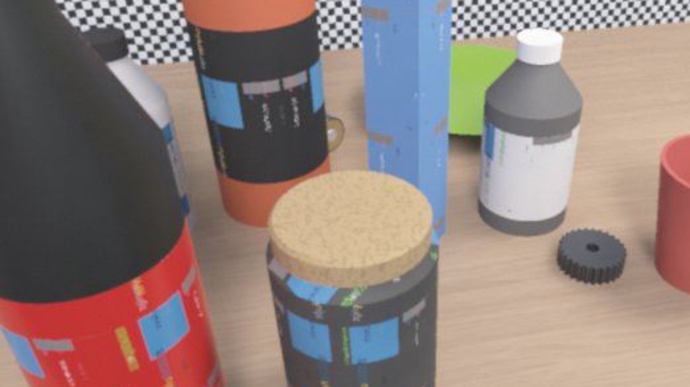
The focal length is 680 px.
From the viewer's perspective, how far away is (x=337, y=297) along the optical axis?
289mm

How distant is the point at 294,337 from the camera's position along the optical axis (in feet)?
1.033

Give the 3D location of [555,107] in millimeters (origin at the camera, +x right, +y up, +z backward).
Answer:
(141, 58, -442)

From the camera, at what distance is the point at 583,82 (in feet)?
2.328

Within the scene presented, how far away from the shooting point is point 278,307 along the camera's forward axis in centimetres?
31.7

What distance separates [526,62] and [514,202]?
0.332 feet

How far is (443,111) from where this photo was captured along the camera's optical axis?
442 millimetres

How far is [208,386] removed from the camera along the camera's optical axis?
0.308 metres

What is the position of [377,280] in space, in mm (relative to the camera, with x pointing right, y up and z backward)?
(14, -37, -286)

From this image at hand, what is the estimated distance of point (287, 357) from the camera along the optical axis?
0.333 metres

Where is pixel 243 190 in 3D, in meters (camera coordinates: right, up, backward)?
(-0.073, 0.002, -0.512)

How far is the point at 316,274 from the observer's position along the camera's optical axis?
28.6cm

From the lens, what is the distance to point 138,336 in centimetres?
26.4
